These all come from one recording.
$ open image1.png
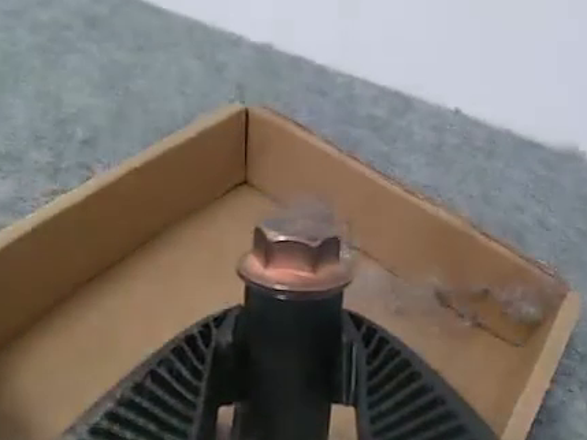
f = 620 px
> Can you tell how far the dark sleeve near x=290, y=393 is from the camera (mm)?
113 mm.
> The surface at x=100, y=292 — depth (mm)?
262 mm.
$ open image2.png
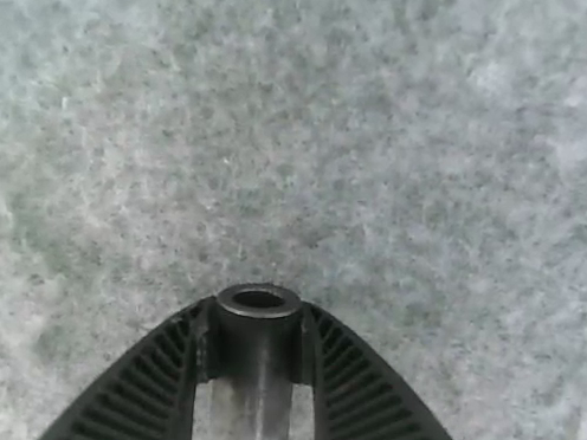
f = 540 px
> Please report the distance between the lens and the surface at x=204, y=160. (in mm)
125 mm.
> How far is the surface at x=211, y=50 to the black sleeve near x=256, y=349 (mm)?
67 mm.
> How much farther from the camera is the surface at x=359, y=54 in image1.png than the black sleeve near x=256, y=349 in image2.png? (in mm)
281 mm.
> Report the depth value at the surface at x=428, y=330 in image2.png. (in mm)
128 mm.
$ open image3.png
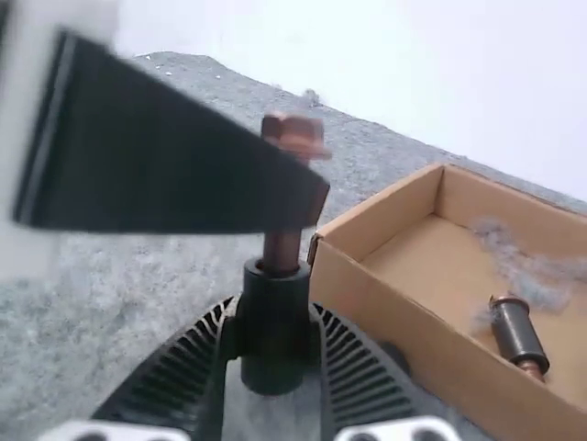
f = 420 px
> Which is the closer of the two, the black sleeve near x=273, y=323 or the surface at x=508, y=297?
The black sleeve near x=273, y=323.
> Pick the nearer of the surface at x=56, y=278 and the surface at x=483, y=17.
The surface at x=56, y=278.
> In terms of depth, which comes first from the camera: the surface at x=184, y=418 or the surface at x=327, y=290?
The surface at x=184, y=418.
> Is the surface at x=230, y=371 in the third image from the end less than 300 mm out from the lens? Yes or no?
Yes.
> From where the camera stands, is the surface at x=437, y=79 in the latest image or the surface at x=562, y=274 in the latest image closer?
The surface at x=562, y=274 in the latest image.
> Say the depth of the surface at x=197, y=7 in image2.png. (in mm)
121 mm.
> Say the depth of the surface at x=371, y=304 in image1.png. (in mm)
266 mm.
